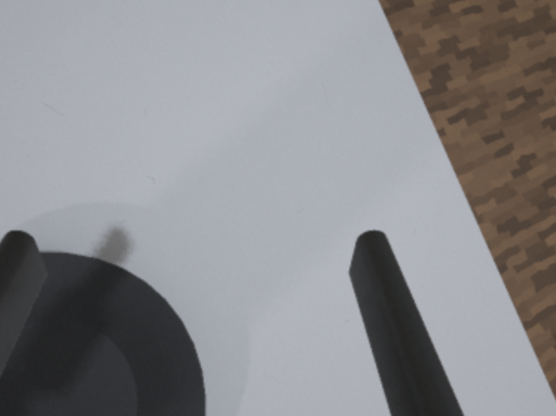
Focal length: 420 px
Question: how far the plate @ (61, 369) from gripper fingers
Answer in inches. Return JSON.
Answer: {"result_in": 8.0}

Question: What distance along the pointing axis separates the jaws from the spot at (107, 271), in inches? Return JSON.
Answer: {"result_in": 3.8}

Question: Distance from the jaw tips to the spot at (83, 390) along the approach axis, in inches? Return JSON.
Answer: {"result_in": 2.0}

Question: Say whether the arm needs to shift left or right to align with the spot at (107, 271). Return JSON.
Answer: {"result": "left"}

Question: What distance is the spot at (363, 220) from the camera at, in inches? Return JSON.
Answer: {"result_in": 13.4}

Question: how far sideways is the spot at (83, 390) from the tool tip
Answer in inches. Return JSON. Use signs: + is right.
Answer: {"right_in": -3.4}

Question: Is the spot at (363, 220) positioned to the left or right of the gripper in this frame? Return JSON.
Answer: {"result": "right"}

